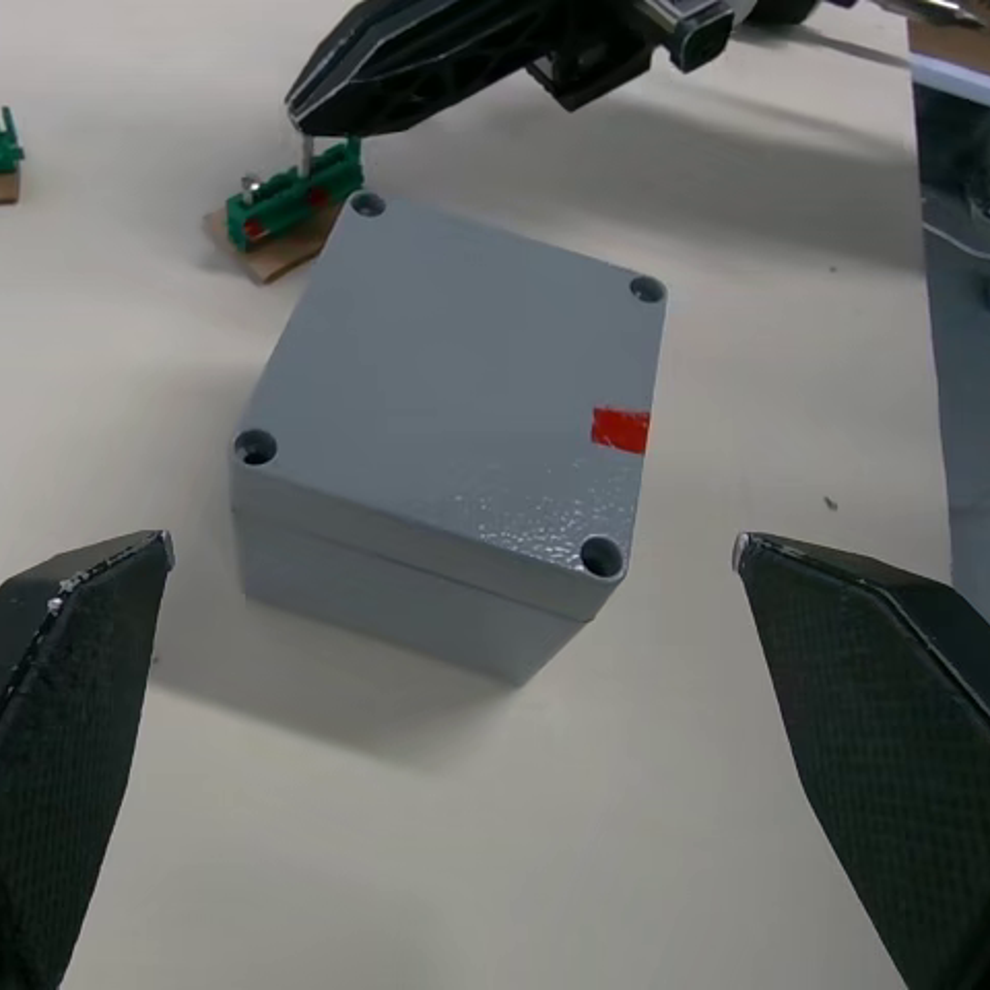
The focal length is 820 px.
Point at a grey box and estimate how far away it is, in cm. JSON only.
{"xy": [440, 458], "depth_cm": 14.6}
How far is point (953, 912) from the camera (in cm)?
6.3
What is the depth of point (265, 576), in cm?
17.3
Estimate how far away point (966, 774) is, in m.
0.06
